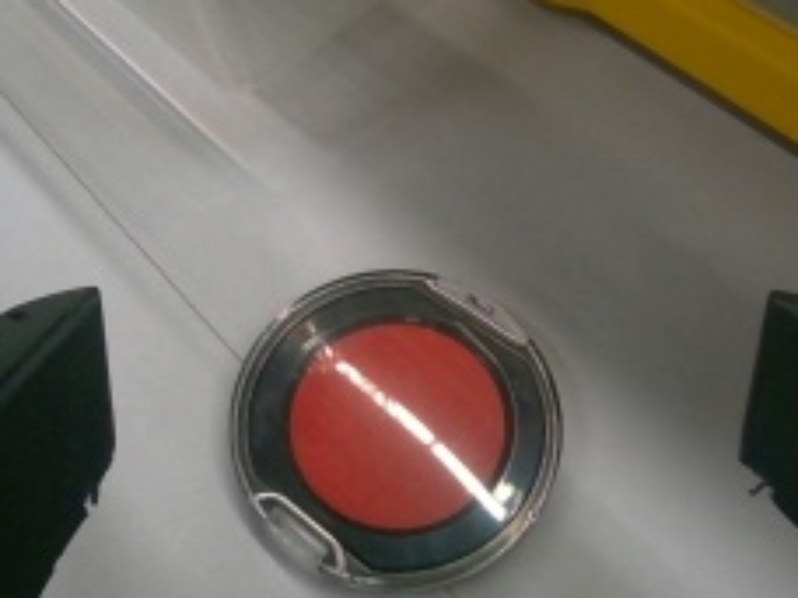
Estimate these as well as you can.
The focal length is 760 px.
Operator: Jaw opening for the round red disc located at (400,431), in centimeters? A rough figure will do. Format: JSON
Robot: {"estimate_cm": 4}
